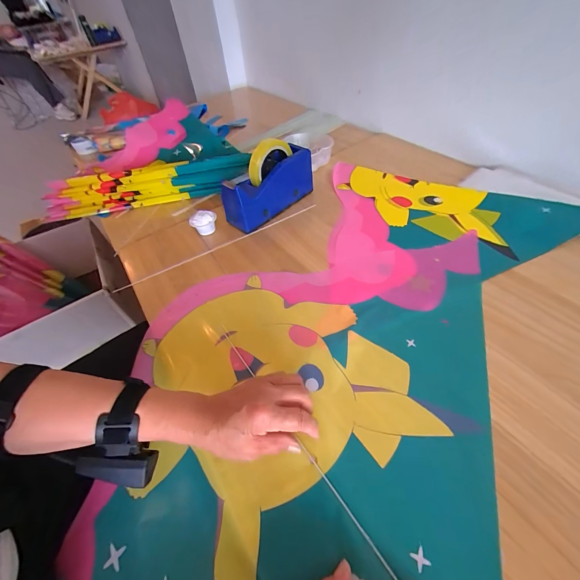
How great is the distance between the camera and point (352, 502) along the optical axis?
0.269 meters

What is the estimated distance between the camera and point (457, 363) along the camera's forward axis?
0.352 meters

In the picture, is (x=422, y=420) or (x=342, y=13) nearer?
(x=422, y=420)

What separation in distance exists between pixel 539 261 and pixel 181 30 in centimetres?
199.9

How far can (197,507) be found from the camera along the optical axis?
0.288 meters

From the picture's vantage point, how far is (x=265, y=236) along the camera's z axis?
0.551 metres

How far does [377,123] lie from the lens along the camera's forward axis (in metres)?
1.099

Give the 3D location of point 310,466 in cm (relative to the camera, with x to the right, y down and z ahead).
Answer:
(2.2, 18.8, 29.0)

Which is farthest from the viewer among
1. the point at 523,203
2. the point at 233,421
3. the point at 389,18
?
the point at 389,18

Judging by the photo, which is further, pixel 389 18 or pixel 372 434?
pixel 389 18

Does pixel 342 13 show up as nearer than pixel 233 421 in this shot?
No

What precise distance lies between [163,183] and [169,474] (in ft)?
1.994

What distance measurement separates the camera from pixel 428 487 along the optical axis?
276 mm

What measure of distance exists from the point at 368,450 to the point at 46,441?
0.314m

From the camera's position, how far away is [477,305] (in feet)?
1.321

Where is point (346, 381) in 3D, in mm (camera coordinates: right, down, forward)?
(72, 117, 347)

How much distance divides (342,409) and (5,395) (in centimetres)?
32.6

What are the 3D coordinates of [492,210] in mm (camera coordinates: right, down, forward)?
(398, -157, 535)

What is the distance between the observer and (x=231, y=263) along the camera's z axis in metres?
0.505

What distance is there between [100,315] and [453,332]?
2.356 ft

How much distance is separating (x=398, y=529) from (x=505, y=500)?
0.108 metres

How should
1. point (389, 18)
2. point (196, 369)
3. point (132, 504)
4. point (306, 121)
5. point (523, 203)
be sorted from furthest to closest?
point (306, 121)
point (389, 18)
point (523, 203)
point (196, 369)
point (132, 504)

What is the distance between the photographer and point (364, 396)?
1.103 ft
